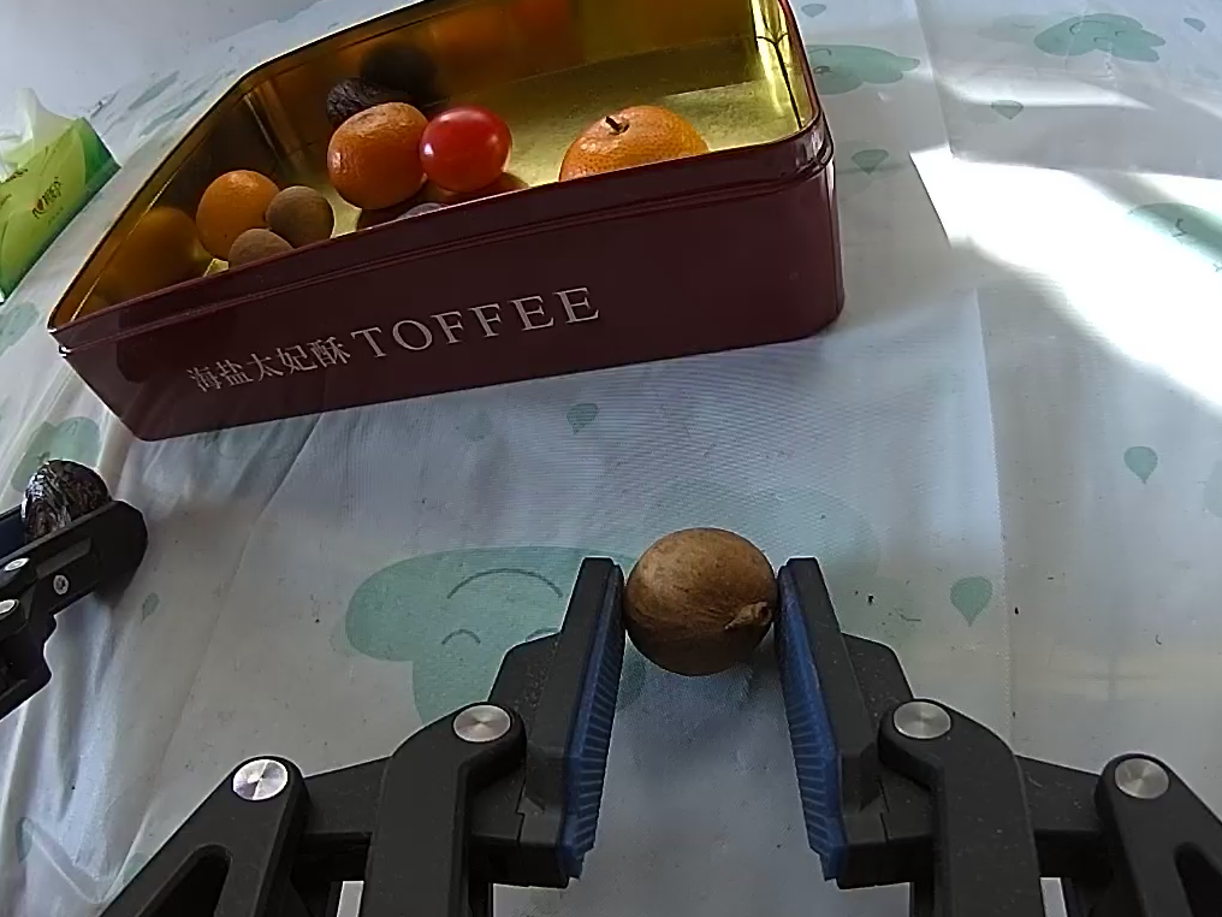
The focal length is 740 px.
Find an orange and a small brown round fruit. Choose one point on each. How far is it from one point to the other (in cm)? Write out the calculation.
Orange: at (377, 148), depth ≈ 22.7 cm
Small brown round fruit: at (698, 604), depth ≈ 10.8 cm
Difference in the image plane ≈ 15.9 cm
Depth difference = 22.7 − 10.8 = 11.9 cm
Distance = √(difference in the image plane² + depth difference²) = √(15.9² + 11.9²) = 19.9 cm
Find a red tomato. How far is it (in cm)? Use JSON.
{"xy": [463, 142], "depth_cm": 22.2}
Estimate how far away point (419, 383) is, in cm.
17.7
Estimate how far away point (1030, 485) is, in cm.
13.3
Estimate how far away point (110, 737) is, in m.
0.126
